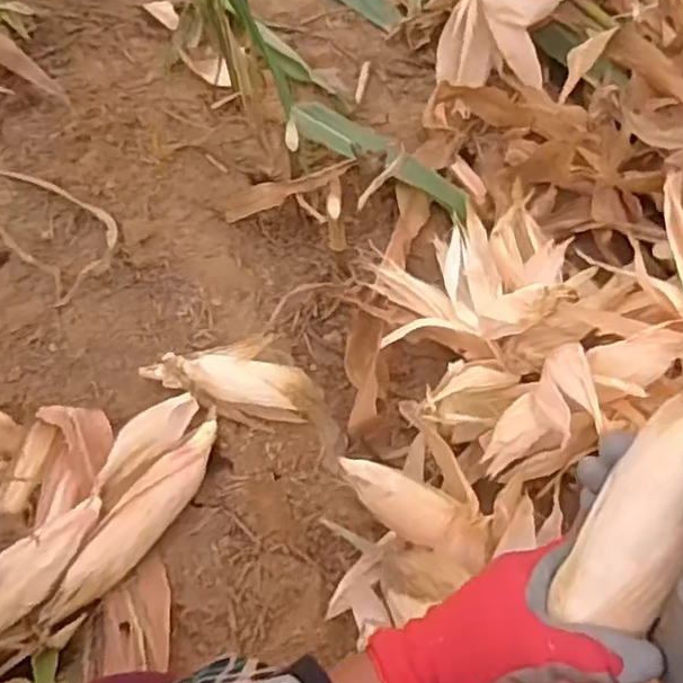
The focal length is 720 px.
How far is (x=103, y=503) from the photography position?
88.4 centimetres

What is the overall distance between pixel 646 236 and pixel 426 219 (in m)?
0.351

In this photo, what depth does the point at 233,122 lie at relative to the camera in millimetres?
1422

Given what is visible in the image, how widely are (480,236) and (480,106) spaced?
16.38 inches

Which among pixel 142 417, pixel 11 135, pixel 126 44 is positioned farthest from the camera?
pixel 126 44

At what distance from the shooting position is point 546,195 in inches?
47.22

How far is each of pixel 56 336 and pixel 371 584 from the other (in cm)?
60.2

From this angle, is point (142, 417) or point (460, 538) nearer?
point (460, 538)

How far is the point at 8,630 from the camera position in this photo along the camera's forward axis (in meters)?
0.824

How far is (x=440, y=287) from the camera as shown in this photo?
1.073m

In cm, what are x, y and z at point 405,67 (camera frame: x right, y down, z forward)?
(13.9, -59.7, 152.3)

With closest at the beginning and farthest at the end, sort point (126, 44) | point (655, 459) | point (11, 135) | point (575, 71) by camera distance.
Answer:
point (655, 459)
point (575, 71)
point (11, 135)
point (126, 44)

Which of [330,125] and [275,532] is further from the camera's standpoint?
[330,125]

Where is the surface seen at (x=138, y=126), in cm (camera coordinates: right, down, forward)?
(-38.5, -41.1, 137.2)

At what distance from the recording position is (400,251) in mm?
1119

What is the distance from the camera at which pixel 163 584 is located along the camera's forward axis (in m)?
0.883

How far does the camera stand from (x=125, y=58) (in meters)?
1.526

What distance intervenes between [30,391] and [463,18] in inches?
40.83

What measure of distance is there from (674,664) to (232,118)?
1.291 metres

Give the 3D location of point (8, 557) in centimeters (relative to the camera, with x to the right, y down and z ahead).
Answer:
(-35.9, 23.1, 82.8)

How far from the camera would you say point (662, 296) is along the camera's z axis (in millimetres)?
856

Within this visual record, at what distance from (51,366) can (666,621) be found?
3.066 ft

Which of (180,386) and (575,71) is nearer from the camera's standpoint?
(180,386)
